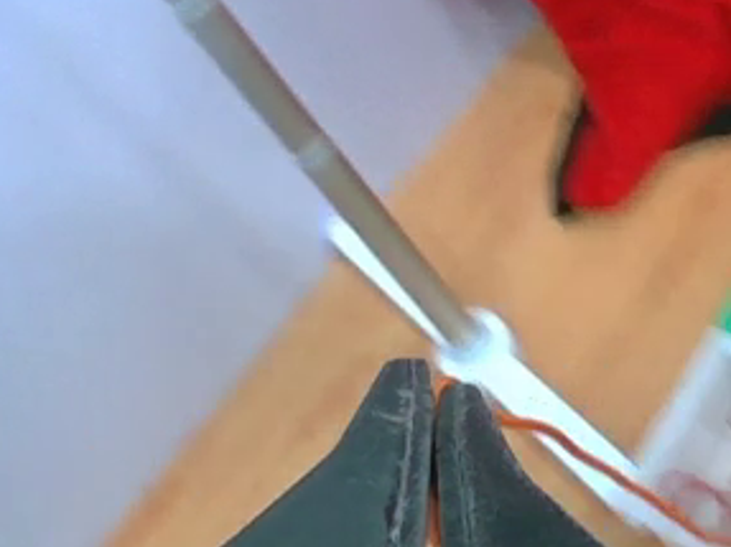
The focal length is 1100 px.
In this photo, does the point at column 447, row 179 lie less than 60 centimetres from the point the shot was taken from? no
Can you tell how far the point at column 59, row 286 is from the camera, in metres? approx. 0.775 metres
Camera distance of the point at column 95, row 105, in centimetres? approx. 73.7 centimetres
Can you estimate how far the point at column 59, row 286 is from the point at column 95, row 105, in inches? approx. 5.1 inches
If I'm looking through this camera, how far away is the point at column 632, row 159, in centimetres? approx. 79.4 centimetres
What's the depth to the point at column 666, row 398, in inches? approx. 27.9 inches
